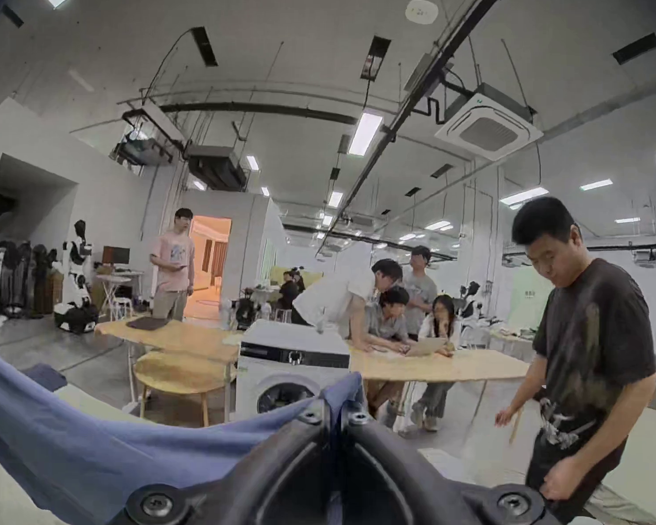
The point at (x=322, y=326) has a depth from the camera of 159.2 centimetres.
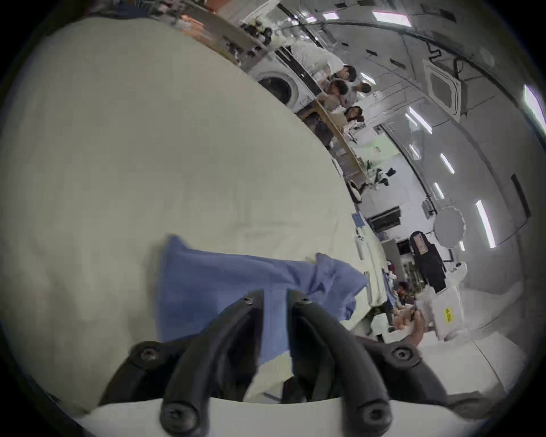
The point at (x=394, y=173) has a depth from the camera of 326.8 centimetres.
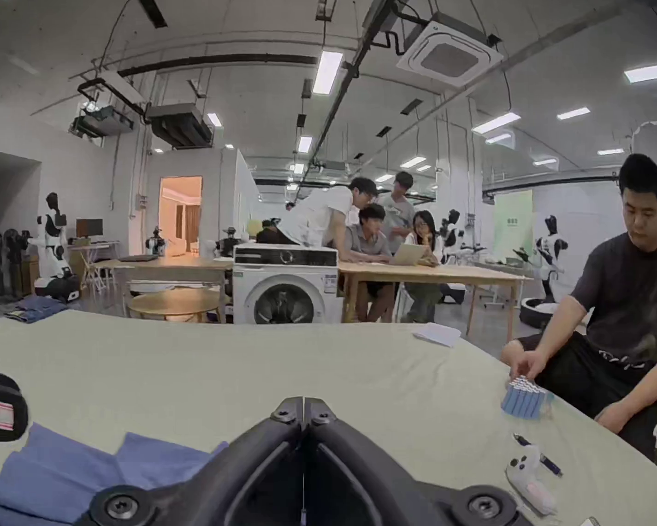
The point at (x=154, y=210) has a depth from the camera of 545.4 centimetres.
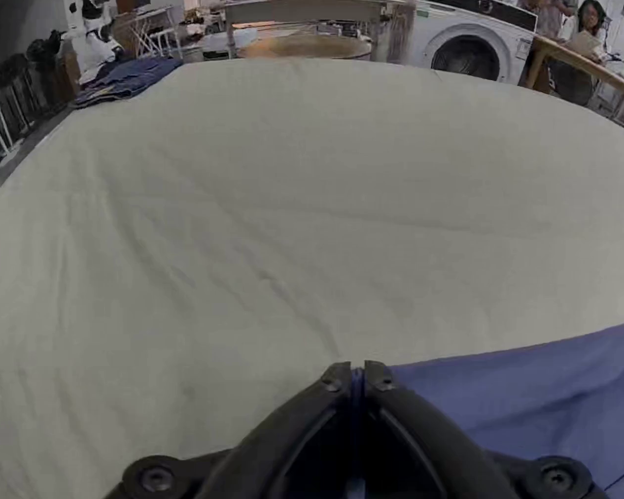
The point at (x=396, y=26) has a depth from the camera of 100.4 centimetres.
